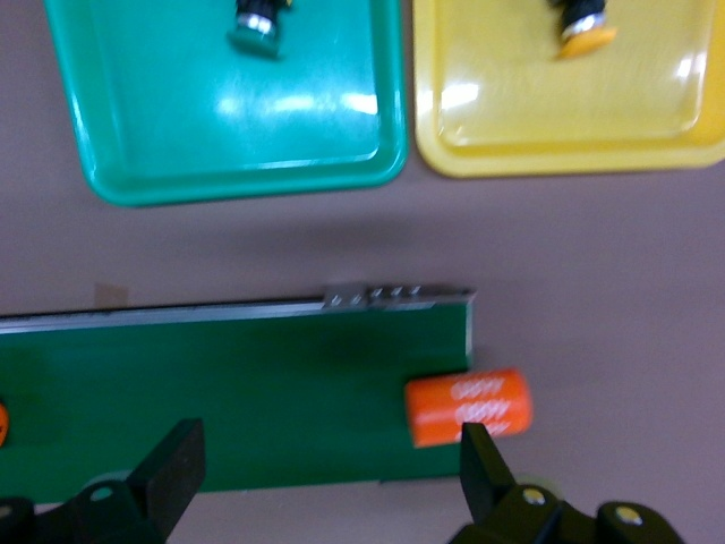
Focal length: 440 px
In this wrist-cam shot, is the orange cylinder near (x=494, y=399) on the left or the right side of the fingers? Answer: Right.
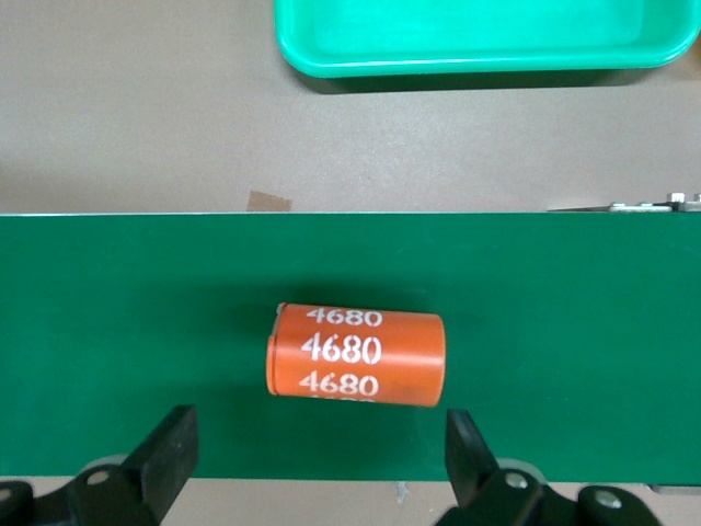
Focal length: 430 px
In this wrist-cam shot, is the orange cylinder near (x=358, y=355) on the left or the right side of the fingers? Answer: Right.
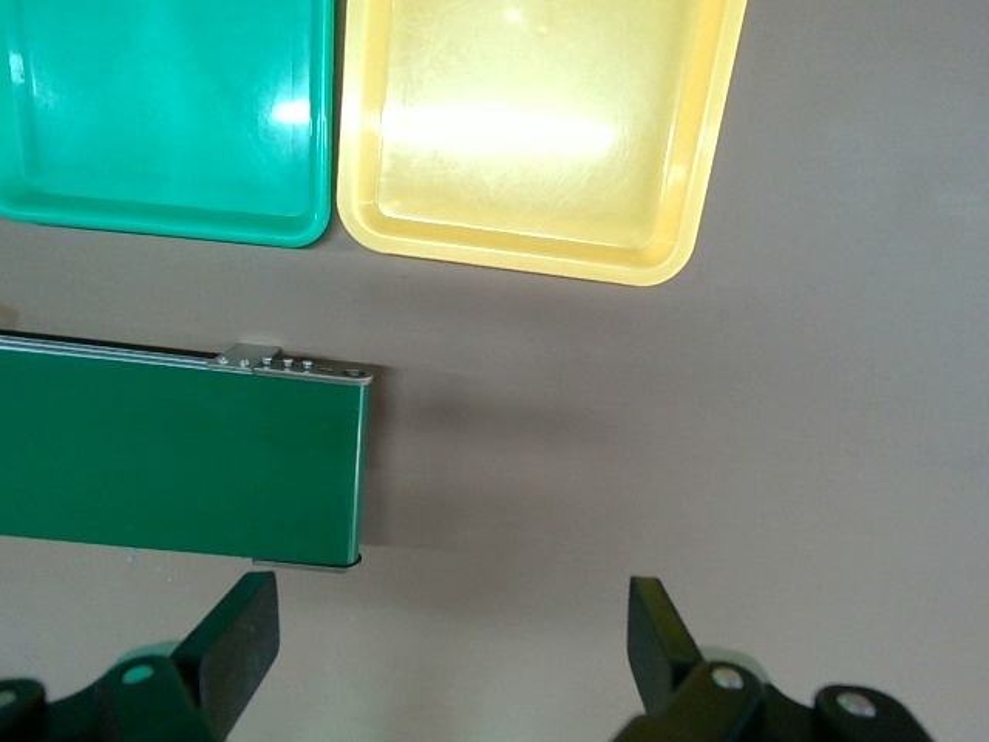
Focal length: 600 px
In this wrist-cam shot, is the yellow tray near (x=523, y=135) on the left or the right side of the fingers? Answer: Right.
